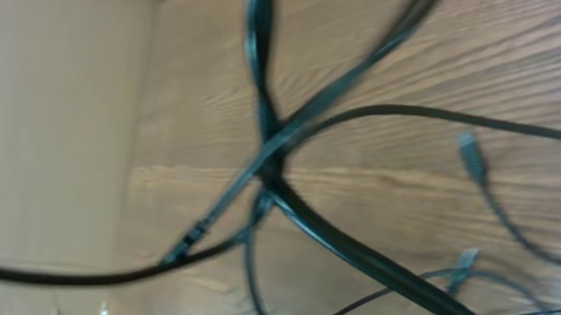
Input: How do pixel column 532, row 45 and pixel column 264, row 275 compare, which is closer to the camera?
Output: Of pixel column 264, row 275 and pixel column 532, row 45, the one nearer the lens is pixel column 532, row 45.
Input: Please report the distance between the lens and pixel column 13, row 228. (Unit: millimeters)
Output: The z-distance from the camera to pixel column 13, row 228 is 834mm.
Input: What's the depth to pixel column 495, row 170? (Unit: millimeters)
Output: Pixel column 495, row 170 is at a depth of 352mm.
